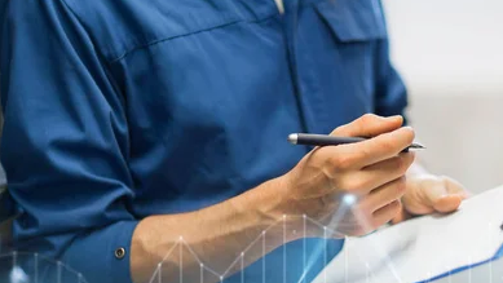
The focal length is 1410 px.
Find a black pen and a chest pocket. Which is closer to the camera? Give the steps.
Black pen: at (330, 140), depth ≈ 139.2 cm
Chest pocket: at (349, 49), depth ≈ 179.0 cm
Compare the depths: 139.2 < 179.0
Answer: black pen
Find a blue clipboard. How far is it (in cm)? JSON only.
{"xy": [498, 252], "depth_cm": 124.6}
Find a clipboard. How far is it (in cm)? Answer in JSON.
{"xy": [424, 247], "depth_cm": 142.0}
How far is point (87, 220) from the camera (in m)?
1.492
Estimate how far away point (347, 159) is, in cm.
138.5
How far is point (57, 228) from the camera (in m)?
1.480
